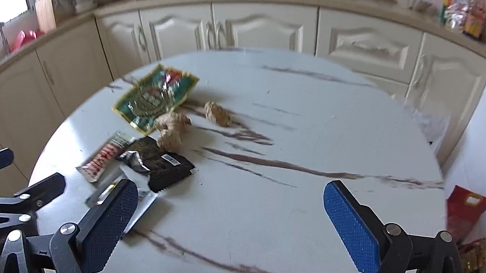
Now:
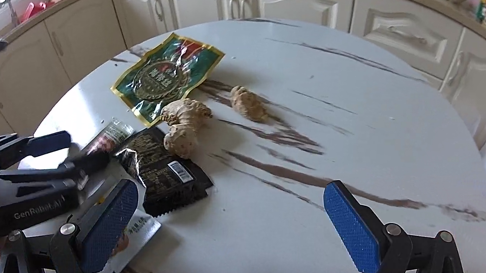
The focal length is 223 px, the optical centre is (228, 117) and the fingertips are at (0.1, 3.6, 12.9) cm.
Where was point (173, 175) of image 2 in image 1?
[166, 162]
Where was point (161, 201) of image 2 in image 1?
[158, 179]
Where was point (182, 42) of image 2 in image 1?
[166, 71]
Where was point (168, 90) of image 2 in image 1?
[158, 108]
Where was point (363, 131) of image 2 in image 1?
[307, 128]
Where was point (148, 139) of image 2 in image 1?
[143, 143]
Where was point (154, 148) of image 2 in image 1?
[149, 148]
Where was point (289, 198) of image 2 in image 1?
[248, 174]
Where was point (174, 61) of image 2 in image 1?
[161, 86]
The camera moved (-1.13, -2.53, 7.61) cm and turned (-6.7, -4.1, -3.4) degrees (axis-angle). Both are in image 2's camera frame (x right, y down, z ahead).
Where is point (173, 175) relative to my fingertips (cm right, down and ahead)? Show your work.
Match in image 1: (166, 162)
Lens distortion: small
With the camera's turn undone = (166, 162) rotated by (6.7, 4.1, 3.4) degrees = (182, 132)
Shift in y = 132 - 175 = -43 px
Pixels from centre = 132 - 117 = 15 px
Depth = (focal length · move down - pixels from centre · move ahead) / shift = (223 · (-2.53) - 15 · 7.61) / (-43) = (-564.19 - 114.15) / (-43) = -678.34 / (-43) = 15.8 cm
Right of the camera ≈ -4.1 cm
Down from the camera ≈ 4.3 cm
From the fingertips = (right, down, depth) - fingertips = (-4.1, 4.3, 15.8) - (0.1, 3.6, 12.9) = (-4.2, 0.7, 2.9) cm
Between the fingers? no
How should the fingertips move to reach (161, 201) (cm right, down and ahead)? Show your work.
Match in image 1: (158, 179)
Lens distortion: small
With the camera's turn undone = (158, 179) rotated by (6.7, 4.1, 3.4) degrees = (174, 147)
Shift in y = 147 - 201 = -54 px
Pixels from centre = 147 - 117 = 30 px
Depth = (focal length · move down - pixels from centre · move ahead) / shift = (223 · (-2.53) - 30 · 7.61) / (-54) = (-564.19 - 228.3) / (-54) = -792.49 / (-54) = 14.7 cm
Right of the camera ≈ -4.8 cm
Down from the camera ≈ 6.1 cm
From the fingertips = (right, down, depth) - fingertips = (-4.8, 6.1, 14.7) - (0.1, 3.6, 12.9) = (-4.9, 2.5, 1.8) cm
Between the fingers? no
